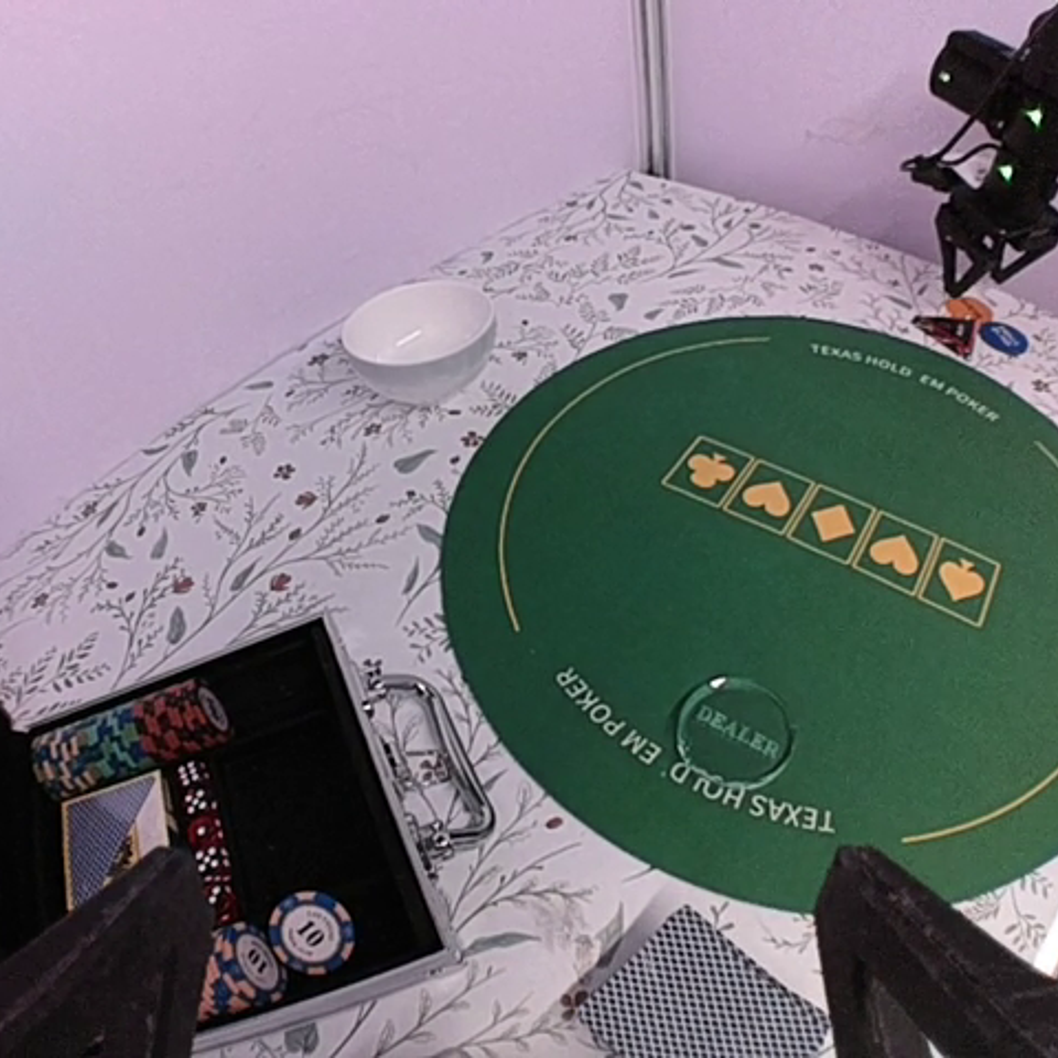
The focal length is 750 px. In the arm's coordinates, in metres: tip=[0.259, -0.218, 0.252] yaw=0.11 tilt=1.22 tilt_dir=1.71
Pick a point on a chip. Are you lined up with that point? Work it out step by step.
Chip: at (309, 926)
Spot straight below the gripper: (570, 1037)
Error right in the image: about -0.116 m
Error up in the image: about 0.047 m
Image right, in the arm's axes = (cos(yaw), sin(yaw)) = (cos(0.11), sin(0.11)) = (0.994, 0.110)
Image up, in the arm's axes = (-sin(yaw), cos(yaw)) = (-0.110, 0.994)
Move = error right * image right + error up * image up = -0.116 * (0.994, 0.110) + 0.047 * (-0.110, 0.994) = (-0.120, 0.034) m
New position = tip + move = (0.259, -0.218) + (-0.120, 0.034) = (0.139, -0.184) m
Length of the move = sqrt((-0.120)^2 + 0.034^2) = 0.125 m
Lined up (within 0.02 m)? 0.125 >= 0.02, so no
